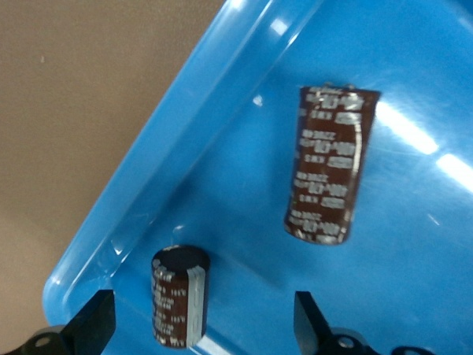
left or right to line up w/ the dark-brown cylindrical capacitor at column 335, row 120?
right
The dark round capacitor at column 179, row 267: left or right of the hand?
left
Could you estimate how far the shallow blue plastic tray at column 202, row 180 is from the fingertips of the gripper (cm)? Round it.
7 centimetres
